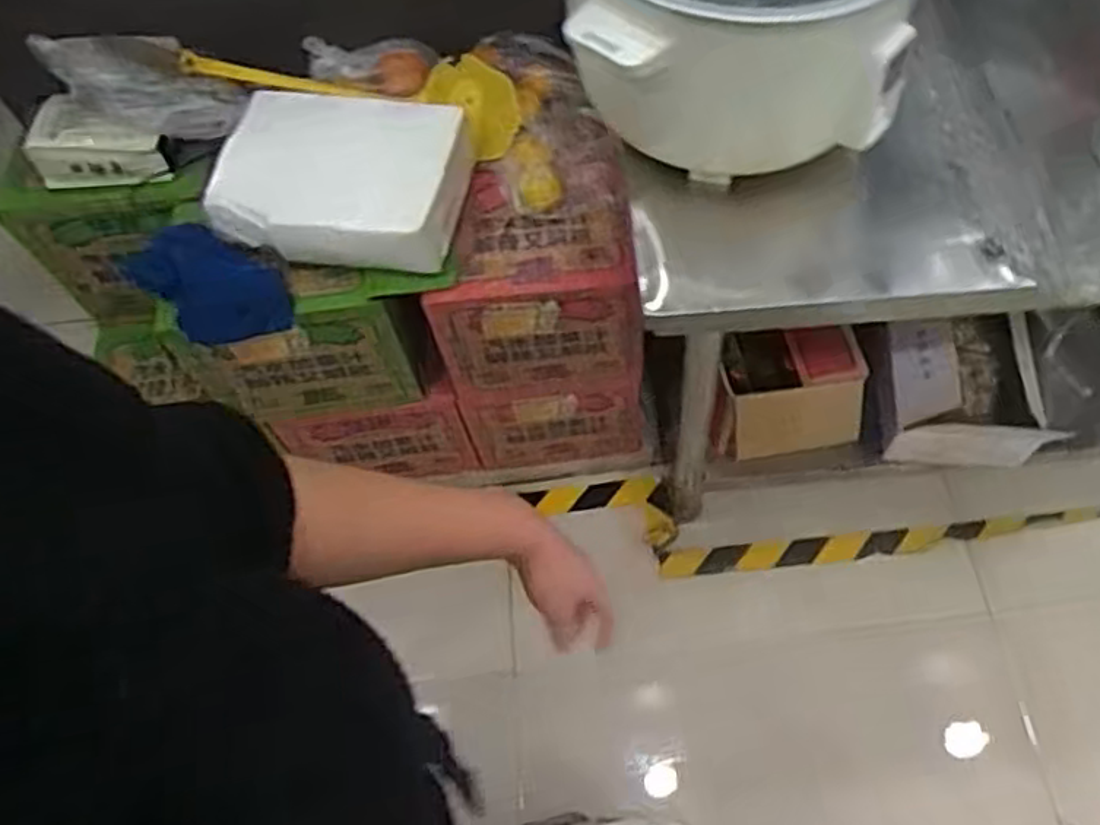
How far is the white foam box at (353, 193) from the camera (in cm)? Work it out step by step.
Endpoints: (211, 171), (467, 192)
Real span: about 31.3 cm
Span in pixels = sqrt((467 - 211)^2 + (192 - 171)^2) = 257 px
Focal length: about 860 px
Distance = focal length * real span / span in pixels = 860 * 31.3 / 257 = 104.7 cm
